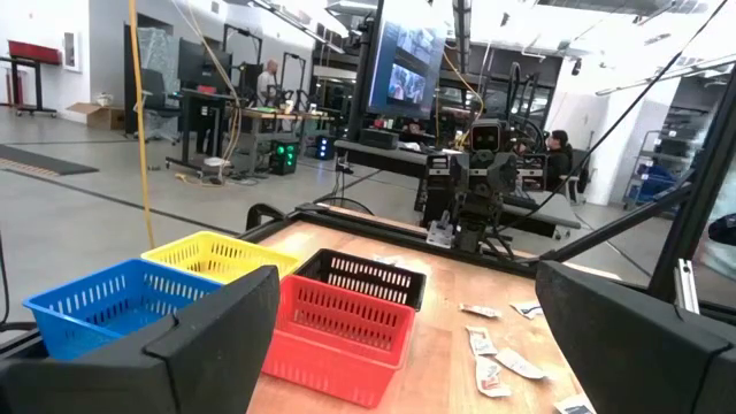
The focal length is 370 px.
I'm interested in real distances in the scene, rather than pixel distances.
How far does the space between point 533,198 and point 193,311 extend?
123.8 centimetres

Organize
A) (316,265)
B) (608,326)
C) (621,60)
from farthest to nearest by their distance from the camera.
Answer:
(621,60)
(316,265)
(608,326)

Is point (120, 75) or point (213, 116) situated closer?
point (213, 116)

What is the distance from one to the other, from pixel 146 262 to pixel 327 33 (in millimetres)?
4790

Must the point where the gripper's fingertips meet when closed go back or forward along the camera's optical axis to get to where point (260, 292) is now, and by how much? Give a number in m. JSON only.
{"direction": "back", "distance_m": 0.017}

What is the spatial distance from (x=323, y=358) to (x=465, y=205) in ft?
1.631

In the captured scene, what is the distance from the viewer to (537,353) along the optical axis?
46.8 cm

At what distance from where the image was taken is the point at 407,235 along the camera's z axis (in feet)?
2.688

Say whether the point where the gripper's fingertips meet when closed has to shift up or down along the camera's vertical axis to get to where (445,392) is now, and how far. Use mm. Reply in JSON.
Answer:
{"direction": "down", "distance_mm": 162}

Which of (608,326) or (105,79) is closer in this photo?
(608,326)

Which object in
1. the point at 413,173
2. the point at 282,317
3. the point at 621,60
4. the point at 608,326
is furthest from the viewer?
the point at 621,60

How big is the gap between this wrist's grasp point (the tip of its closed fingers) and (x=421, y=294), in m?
0.360

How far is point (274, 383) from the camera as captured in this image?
0.335 metres

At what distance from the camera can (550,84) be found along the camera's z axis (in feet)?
14.872

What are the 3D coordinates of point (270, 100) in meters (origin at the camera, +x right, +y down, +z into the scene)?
(-1.152, -1.266, 4.279)

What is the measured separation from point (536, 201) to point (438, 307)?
738 mm

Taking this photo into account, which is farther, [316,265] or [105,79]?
[105,79]

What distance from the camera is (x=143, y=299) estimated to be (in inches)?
15.76

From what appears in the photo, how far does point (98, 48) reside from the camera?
15.079ft

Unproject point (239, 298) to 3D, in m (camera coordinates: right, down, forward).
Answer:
(-0.029, 0.020, 0.083)

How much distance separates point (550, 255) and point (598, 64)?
15.348 ft

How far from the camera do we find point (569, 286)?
90mm

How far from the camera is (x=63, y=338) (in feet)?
0.957

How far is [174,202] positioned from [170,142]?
224.2 centimetres

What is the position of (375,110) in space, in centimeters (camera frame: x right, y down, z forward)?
(1.5, -32.3, 120.8)

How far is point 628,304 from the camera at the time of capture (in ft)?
0.246

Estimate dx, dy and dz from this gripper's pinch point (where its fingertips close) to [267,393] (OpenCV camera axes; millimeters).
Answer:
(-101, 141, 214)
